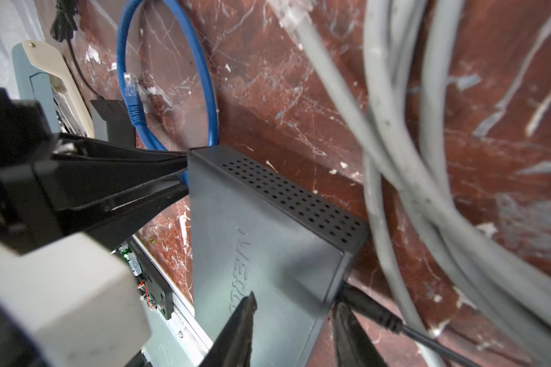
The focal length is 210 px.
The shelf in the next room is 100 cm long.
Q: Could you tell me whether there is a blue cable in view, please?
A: Yes, there is.
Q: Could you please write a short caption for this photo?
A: A black gripper reaches towards a small electronic device among several cables.
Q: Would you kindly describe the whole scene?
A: A dark grey box with a perforated edge is beside a black gripper, with a reddish-brown, marbled surface behind it. A blue cable loops near the top, and several pale grey cables run down the right side. A black lead meets the box near the bottom, and a pale object and part of a circuit board can be seen on the left.
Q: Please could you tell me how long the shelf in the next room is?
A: 100 cm
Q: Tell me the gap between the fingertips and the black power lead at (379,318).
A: 39 mm
